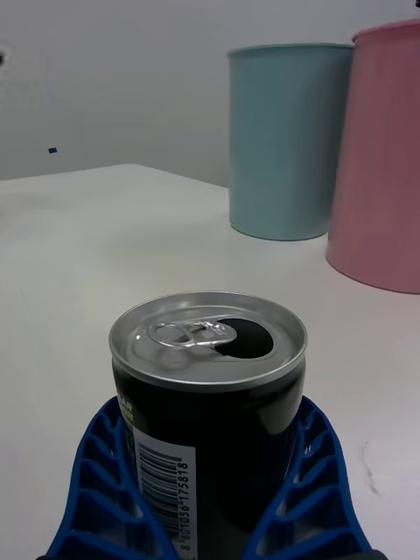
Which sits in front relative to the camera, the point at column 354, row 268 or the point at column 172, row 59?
The point at column 354, row 268
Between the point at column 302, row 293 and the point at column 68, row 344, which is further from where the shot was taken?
The point at column 302, row 293
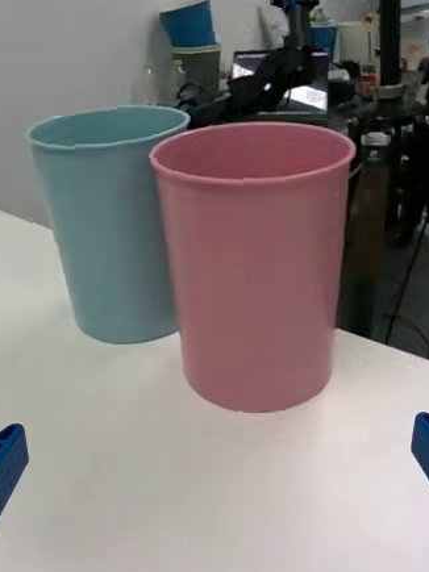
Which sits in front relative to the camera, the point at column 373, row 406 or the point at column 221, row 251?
The point at column 221, row 251
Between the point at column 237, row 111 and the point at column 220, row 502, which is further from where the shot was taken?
The point at column 237, row 111
